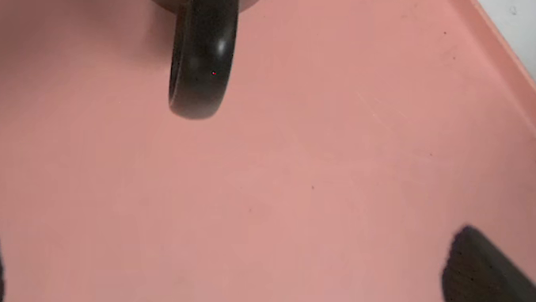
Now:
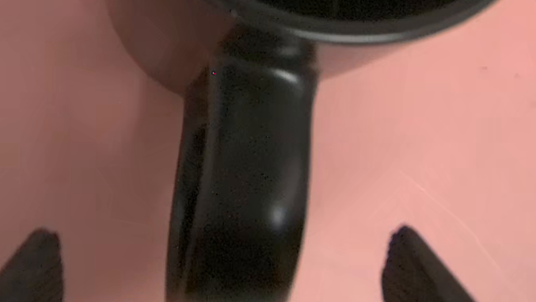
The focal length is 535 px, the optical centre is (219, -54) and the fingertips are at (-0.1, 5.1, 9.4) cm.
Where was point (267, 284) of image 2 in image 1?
[218, 73]
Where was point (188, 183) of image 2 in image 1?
[180, 37]
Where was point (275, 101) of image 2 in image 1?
out of view
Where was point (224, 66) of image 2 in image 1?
out of view
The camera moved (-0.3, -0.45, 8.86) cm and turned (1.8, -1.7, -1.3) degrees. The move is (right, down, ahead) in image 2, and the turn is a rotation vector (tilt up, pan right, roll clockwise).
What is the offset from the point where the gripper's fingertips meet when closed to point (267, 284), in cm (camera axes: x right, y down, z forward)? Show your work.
In image 1: (218, 73)
Lens distortion: small
Without the rotation = (218, 73) rotated by (-1.8, 1.7, 1.3) degrees = (231, 91)
Shift in y = 91 - 284 = -193 px
Pixels from centre = 91 - (-54) = 145 px
Depth = (focal length * move down - pixels from centre * move ahead) / shift = (535 * (-0.45) - 145 * 8.86) / (-193) = (-240.75 - 1284.7) / (-193) = -1525.45 / (-193) = 7.9 cm
Right of the camera ≈ 0.7 cm
Down from the camera ≈ 4.7 cm
From the fingertips = (right, down, depth) - fingertips = (0.7, 4.7, 7.9) - (-0.1, 5.1, 9.4) = (0.8, -0.4, -1.5) cm
Between the fingers? maybe
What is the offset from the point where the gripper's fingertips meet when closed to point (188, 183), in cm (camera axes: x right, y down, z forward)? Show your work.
In image 1: (180, 37)
Lens distortion: small
Without the rotation = (180, 37) rotated by (-1.8, 1.7, 1.3) degrees = (193, 53)
Shift in y = 53 - 183 = -130 px
Pixels from centre = 53 - (-54) = 107 px
Depth = (focal length * move down - pixels from centre * move ahead) / shift = (535 * (-0.45) - 107 * 8.86) / (-130) = (-240.75 - 948.02) / (-130) = -1188.77 / (-130) = 9.1 cm
Right of the camera ≈ -0.5 cm
Down from the camera ≈ 3.8 cm
From the fingertips = (right, down, depth) - fingertips = (-0.5, 3.8, 9.1) - (-0.1, 5.1, 9.4) = (-0.4, -1.3, -0.3) cm
Between the fingers? maybe
